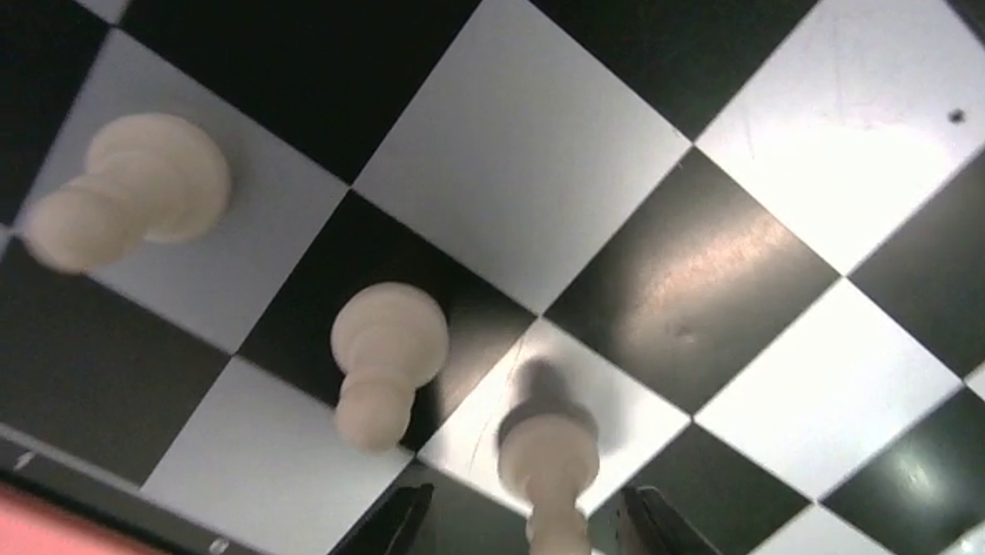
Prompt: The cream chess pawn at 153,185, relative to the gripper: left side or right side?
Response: My answer: left.

